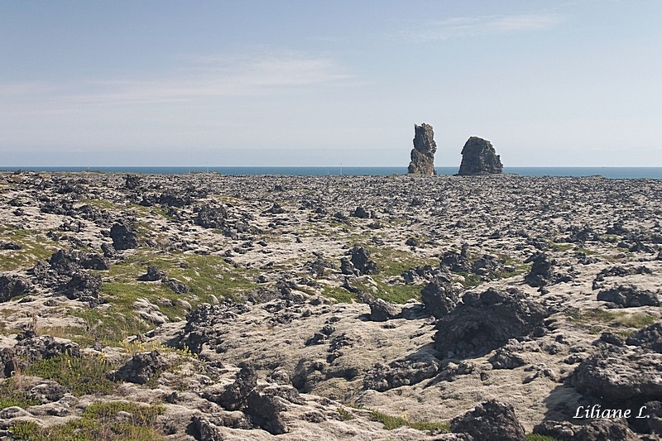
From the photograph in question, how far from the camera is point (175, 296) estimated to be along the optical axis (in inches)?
2258

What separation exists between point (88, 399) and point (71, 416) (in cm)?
192

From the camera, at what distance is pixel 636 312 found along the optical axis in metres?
39.2

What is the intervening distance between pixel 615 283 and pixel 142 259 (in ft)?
185

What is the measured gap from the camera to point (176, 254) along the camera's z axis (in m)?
73.7

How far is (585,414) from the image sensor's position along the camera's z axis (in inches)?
1014

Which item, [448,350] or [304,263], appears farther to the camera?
[304,263]

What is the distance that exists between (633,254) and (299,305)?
47068mm

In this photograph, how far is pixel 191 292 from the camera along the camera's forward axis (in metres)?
60.0

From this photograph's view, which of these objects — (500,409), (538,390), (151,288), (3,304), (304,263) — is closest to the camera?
(500,409)

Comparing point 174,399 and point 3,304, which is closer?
point 174,399

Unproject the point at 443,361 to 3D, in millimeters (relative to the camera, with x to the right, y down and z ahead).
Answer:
(8030, 10060, 36062)

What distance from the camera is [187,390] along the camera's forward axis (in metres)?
26.8

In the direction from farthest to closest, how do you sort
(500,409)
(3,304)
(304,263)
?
1. (304,263)
2. (3,304)
3. (500,409)

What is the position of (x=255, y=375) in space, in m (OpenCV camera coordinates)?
(-4.10, 8.38, 27.47)

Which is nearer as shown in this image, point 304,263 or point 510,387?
point 510,387

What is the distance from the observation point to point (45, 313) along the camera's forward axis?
1796 inches

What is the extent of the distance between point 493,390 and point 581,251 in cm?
5305

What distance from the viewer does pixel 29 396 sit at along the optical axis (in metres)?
24.0

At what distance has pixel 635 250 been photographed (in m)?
71.1

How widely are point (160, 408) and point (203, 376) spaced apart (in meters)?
4.80

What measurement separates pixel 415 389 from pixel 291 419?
442 inches

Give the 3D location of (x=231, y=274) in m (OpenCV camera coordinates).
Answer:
(-13.29, 7.17, 67.62)
